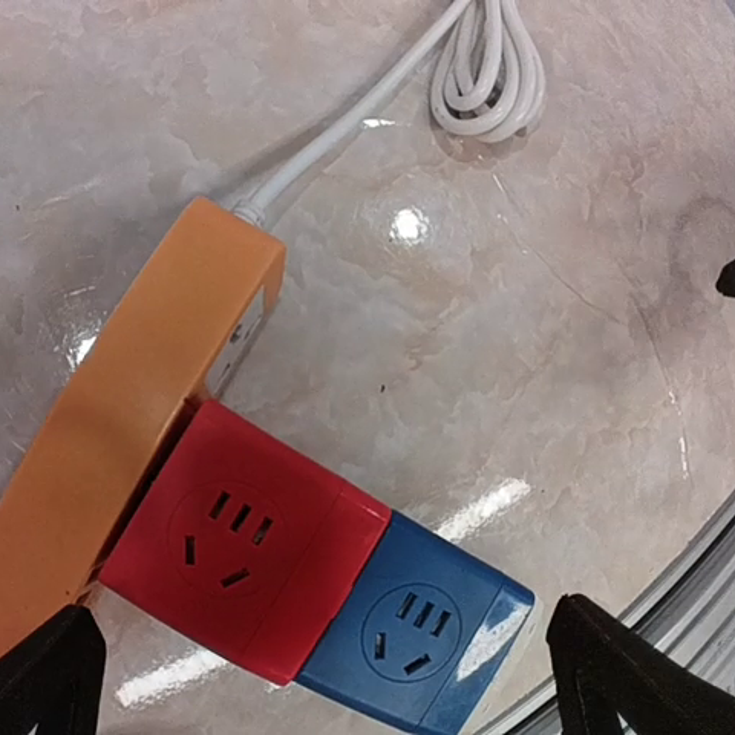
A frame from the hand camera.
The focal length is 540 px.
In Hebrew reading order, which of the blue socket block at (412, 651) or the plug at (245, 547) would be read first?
The blue socket block.
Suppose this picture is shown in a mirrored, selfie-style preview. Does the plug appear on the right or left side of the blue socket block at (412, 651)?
Right.
